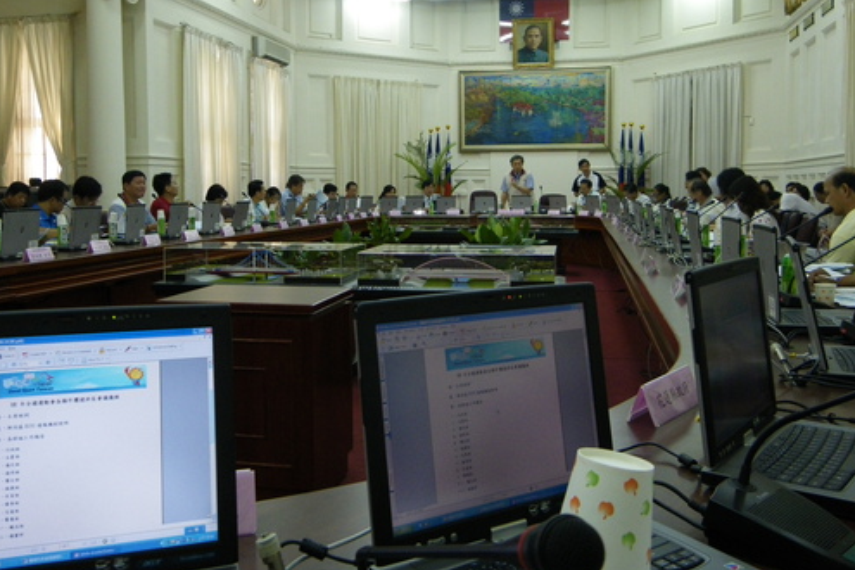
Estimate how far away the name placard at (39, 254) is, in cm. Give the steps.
Edge pixels: (23, 257), (55, 255)
True size: about 18.8 cm
Size in the image = sqrt((55 - 23)^2 + (257 - 255)^2) = 32 px
Focal length: about 840 px
Distance from the camera = focal length * true size / size in the image = 840 * 18.8 / 32 = 493.5 cm
